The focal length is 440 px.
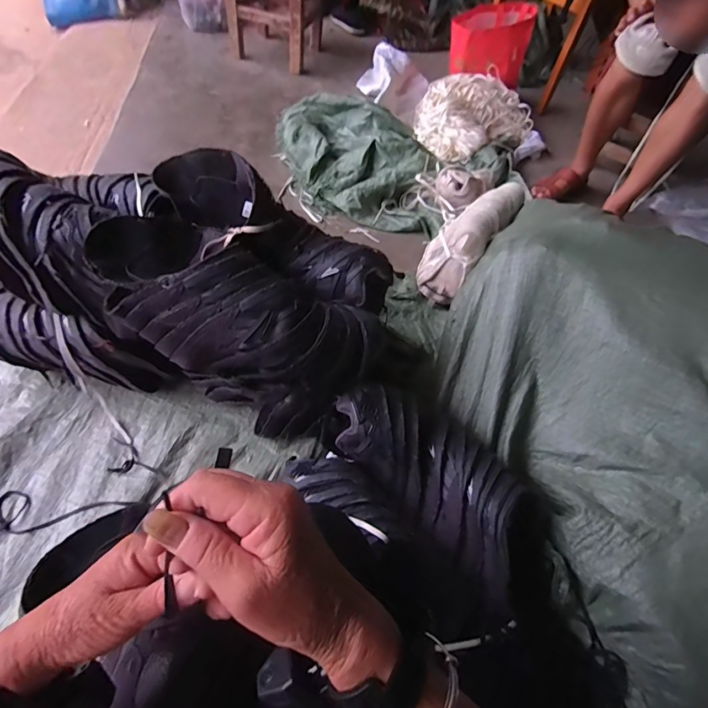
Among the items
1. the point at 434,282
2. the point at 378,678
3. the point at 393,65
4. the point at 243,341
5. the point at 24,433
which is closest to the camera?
the point at 378,678

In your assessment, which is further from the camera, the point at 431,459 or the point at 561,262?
the point at 561,262

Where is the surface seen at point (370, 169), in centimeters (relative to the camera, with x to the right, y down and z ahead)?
(5.0, -55.4, 134.0)

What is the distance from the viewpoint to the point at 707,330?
810 mm

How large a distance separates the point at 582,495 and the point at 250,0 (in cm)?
240.4

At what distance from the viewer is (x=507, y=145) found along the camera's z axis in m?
1.690

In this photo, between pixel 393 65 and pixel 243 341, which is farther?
pixel 393 65

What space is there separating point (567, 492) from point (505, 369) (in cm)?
26.7

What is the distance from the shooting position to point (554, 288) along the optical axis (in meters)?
0.896

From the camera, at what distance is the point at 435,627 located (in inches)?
28.02

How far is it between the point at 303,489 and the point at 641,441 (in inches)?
25.67

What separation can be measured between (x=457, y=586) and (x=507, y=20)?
77.94 inches

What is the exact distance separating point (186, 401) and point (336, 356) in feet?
1.344

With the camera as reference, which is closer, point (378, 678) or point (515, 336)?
point (378, 678)

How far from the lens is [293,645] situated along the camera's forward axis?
0.207 metres

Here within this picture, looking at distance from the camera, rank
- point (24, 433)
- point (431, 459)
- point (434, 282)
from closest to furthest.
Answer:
point (431, 459)
point (24, 433)
point (434, 282)

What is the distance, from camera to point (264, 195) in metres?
0.785

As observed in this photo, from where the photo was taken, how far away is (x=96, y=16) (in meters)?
2.146

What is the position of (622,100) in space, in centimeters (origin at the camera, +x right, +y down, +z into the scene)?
(74.2, -69.7, 123.9)

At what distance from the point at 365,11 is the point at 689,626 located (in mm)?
2695

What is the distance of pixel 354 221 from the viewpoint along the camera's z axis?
1.377 m

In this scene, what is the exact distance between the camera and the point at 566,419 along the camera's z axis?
0.910 metres

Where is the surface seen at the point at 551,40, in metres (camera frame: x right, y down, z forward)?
(0.943, -1.491, 2.152)
